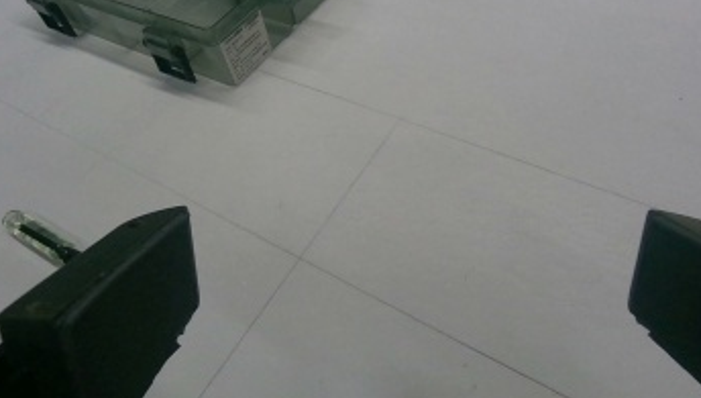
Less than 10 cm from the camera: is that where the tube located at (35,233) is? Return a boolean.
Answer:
false
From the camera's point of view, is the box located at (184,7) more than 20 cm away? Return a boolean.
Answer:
true
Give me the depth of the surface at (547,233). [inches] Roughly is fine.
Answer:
7 in
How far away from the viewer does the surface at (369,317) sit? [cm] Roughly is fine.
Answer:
18 cm
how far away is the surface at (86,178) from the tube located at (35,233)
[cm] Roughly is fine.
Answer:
4 cm
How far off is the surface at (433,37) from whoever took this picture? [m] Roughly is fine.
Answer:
0.27 m
